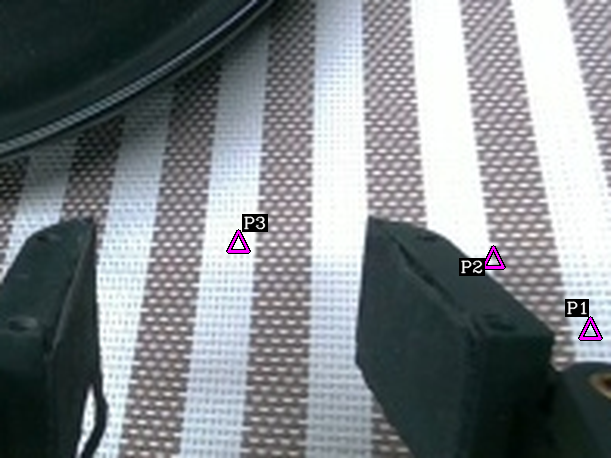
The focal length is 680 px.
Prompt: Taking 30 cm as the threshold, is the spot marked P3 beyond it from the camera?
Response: no

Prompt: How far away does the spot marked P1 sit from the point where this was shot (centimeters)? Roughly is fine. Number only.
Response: 13

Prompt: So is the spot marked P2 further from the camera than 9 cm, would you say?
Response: yes

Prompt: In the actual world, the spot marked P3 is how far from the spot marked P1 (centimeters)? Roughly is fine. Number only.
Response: 7

